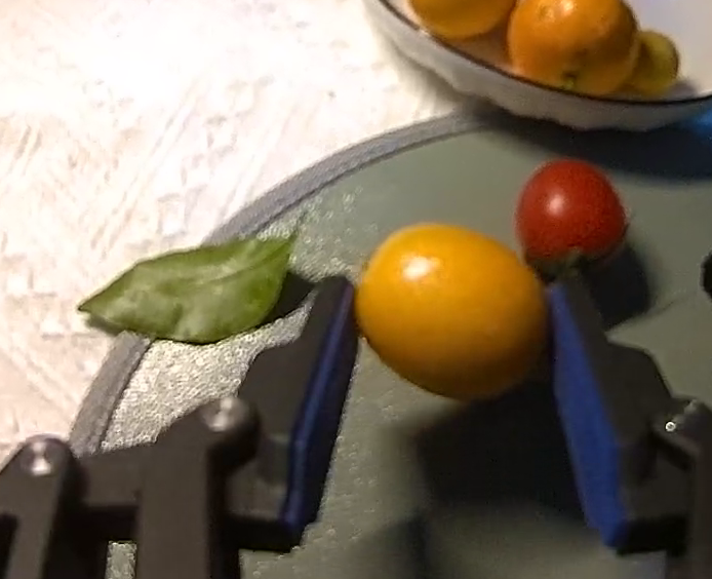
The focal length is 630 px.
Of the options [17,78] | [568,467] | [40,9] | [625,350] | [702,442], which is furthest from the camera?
[40,9]

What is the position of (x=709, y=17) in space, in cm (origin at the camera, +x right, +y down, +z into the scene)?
(15.2, -11.2, 22.0)

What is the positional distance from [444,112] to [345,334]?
119 millimetres

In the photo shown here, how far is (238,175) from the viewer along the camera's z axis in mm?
185

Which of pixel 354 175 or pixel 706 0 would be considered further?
pixel 706 0

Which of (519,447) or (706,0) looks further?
(706,0)

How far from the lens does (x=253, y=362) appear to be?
0.333ft

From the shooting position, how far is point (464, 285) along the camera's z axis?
0.352ft

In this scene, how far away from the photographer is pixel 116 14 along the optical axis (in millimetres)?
218

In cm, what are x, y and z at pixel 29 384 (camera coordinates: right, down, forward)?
(-8.5, 2.9, 14.8)

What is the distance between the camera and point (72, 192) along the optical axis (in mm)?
177

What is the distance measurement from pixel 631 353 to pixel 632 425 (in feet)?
0.059

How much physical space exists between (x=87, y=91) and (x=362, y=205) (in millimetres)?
106

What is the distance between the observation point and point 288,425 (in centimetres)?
8.6

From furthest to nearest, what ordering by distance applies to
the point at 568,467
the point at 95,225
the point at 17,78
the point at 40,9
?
1. the point at 40,9
2. the point at 17,78
3. the point at 95,225
4. the point at 568,467

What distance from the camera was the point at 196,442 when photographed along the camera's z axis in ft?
0.267

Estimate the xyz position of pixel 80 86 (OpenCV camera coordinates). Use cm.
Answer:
(-9.9, -6.5, 19.8)

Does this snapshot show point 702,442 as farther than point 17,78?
No

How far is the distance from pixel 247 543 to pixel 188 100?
0.158 metres

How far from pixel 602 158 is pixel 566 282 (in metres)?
0.097

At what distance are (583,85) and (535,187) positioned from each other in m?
0.048

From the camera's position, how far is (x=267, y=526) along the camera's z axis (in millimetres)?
76

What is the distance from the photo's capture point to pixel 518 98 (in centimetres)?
17.8
